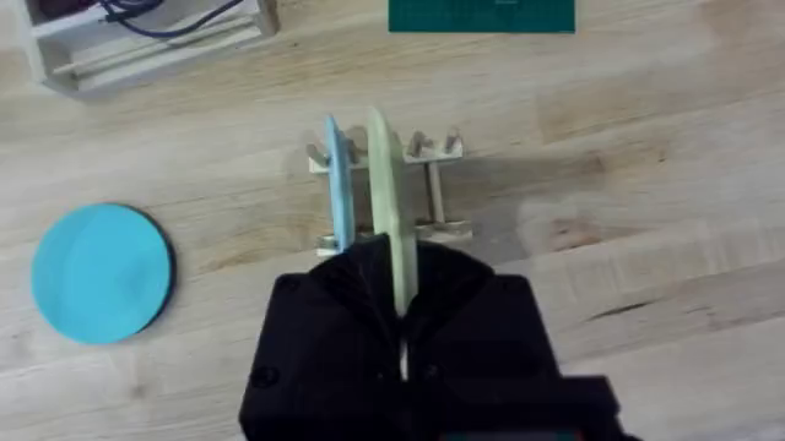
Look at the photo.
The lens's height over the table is 37.7 centimeters.
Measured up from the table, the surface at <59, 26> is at 4.2 centimeters.
